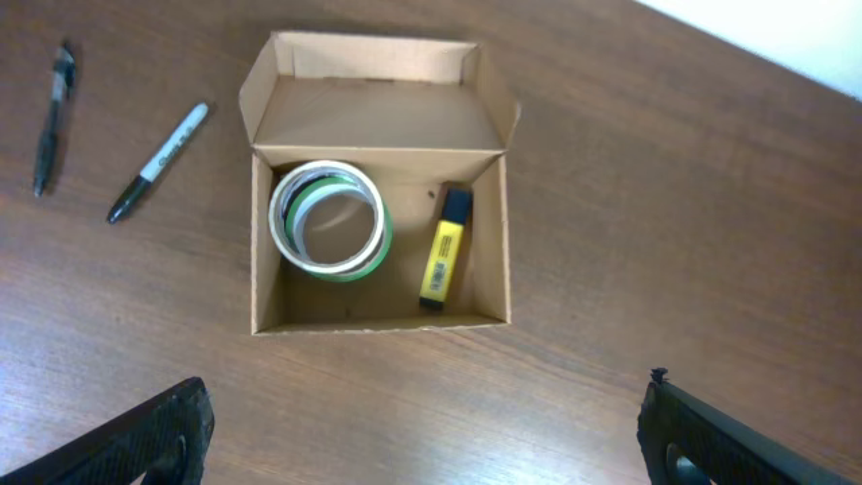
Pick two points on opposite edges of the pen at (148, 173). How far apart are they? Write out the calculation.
True size ~ 13.7 cm
Endpoints: (109, 221), (206, 105)
Size in the image = sqrt((206 - 109)**2 + (221 - 105)**2) = 151 px
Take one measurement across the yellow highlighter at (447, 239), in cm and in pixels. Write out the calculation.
True size ~ 11.7 cm
Endpoints: (429, 308), (461, 191)
Size in the image = sqrt((461 - 429)**2 + (308 - 191)**2) = 121 px
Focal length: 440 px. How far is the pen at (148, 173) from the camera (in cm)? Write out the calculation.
Distance = focal length * true size / size in the image = 440 * 13.7 / 151 = 39.9 cm
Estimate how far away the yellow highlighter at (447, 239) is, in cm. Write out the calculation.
Distance = focal length * true size / size in the image = 440 * 11.7 / 121 = 42.5 cm
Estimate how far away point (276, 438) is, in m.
0.403
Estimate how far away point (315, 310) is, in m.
0.415
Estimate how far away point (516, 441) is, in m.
0.433
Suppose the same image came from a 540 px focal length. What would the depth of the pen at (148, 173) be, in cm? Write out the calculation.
Distance = focal length * true size / size in the image = 540 * 13.7 / 151 = 49.0 cm
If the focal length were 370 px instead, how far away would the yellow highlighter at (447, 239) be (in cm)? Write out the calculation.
Distance = focal length * true size / size in the image = 370 * 11.7 / 121 = 35.8 cm
